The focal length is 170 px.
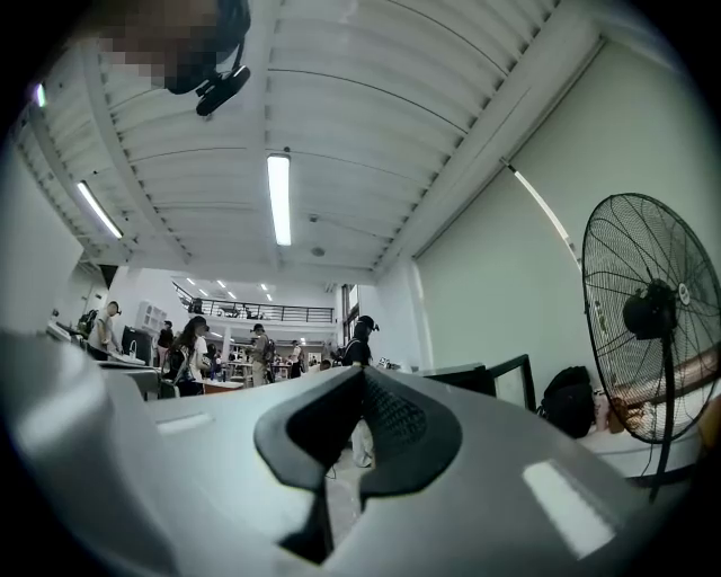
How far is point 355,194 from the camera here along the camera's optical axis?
184.9cm

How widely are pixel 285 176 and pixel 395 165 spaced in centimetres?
109.7

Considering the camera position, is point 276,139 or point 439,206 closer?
point 276,139

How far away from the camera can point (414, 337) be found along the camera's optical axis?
7.006 ft

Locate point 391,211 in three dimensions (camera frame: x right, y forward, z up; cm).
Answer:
(37.6, 212.6, 97.7)

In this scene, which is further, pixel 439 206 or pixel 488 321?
pixel 439 206

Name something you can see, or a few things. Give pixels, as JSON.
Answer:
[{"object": "dark bag", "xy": [568, 400]}]

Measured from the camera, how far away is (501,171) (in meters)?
1.169

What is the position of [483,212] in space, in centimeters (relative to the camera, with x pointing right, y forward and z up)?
(121.0, 141.9, 73.0)

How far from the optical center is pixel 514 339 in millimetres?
1090

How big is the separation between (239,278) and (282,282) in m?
0.833

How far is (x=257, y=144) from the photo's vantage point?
3.715ft

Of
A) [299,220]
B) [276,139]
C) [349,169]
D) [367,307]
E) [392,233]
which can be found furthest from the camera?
[367,307]

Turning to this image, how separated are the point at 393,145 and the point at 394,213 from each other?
2.966ft

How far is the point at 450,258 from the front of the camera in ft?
6.142

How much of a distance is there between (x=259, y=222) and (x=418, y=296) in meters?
2.428

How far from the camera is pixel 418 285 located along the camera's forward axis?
2377mm

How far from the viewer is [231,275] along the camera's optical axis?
2724 mm
